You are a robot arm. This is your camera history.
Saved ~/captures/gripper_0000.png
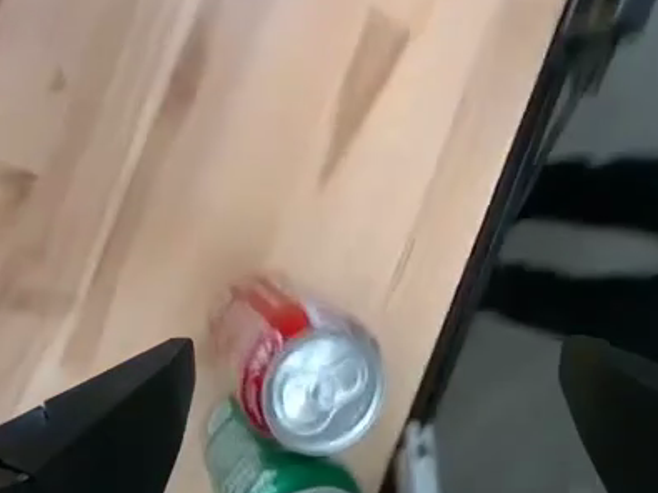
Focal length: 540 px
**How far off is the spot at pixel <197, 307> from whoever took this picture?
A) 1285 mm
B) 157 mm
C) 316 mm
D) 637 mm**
C

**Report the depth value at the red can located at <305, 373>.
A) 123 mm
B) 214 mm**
B

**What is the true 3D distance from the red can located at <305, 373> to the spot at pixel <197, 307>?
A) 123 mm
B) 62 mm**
A

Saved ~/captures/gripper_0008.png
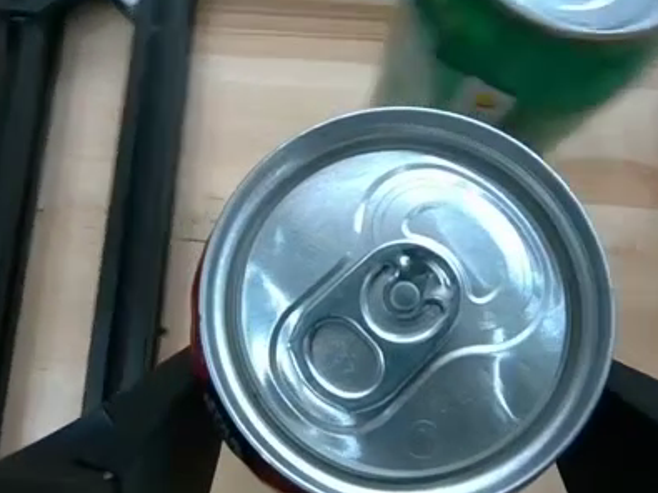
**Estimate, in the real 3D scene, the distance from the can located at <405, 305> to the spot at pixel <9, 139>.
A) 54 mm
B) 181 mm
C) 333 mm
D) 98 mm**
B

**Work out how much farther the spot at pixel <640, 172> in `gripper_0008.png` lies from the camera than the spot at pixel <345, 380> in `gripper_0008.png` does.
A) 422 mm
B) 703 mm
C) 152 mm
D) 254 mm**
C

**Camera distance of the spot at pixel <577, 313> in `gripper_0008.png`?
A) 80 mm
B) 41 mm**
A

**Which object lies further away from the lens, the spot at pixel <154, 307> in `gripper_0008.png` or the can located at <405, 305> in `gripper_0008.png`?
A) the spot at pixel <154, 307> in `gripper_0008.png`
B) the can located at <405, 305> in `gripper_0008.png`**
A

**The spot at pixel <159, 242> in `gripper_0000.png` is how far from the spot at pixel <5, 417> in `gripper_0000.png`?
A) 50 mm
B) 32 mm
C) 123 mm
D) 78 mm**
C

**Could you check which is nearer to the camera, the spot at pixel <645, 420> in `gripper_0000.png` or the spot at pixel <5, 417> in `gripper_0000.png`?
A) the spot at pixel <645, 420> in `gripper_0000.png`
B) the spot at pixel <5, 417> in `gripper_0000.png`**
A

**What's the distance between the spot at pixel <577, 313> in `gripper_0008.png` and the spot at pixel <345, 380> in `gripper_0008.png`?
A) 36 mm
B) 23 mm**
A

